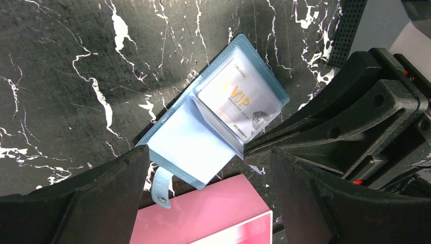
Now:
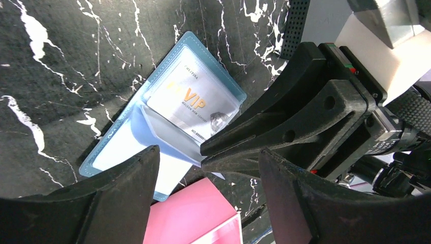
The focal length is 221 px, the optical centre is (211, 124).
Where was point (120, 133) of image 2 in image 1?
[171, 120]
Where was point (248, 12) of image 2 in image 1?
[298, 19]
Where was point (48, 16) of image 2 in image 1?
[130, 16]
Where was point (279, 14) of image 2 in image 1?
[330, 22]
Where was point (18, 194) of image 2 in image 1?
[87, 161]
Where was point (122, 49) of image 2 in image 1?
[182, 46]
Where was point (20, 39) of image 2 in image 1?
[108, 33]
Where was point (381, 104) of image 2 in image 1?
out of view
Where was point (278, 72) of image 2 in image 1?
[324, 79]
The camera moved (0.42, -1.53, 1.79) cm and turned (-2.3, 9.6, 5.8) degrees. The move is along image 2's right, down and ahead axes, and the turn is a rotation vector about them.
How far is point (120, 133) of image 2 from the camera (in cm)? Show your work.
Match in image 1: (171, 120)
Lens distortion: small
Without the rotation = (171, 120) rotated by (2.3, -9.6, -5.8) degrees = (130, 117)
Parallax in y = 117 − 133 = -16 px
Pixels from centre = 117 − 124 = -7 px
Depth = (focal length × move down − pixels from centre × move ahead) / parallax = (221 × (-1.53) − (-7) × 1.79) / (-16) = (-338.13 − (-12.53)) / (-16) = -325.6 / (-16) = 20.4 cm
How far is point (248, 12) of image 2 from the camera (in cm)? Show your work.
Match in image 1: (298, 19)
Lens distortion: small
Without the rotation = (298, 19) rotated by (2.3, -9.6, -5.8) degrees = (248, 7)
Parallax in y = 7 − 12 = -5 px, too small to triangulate
Depth by eye ≈ 22.1 cm
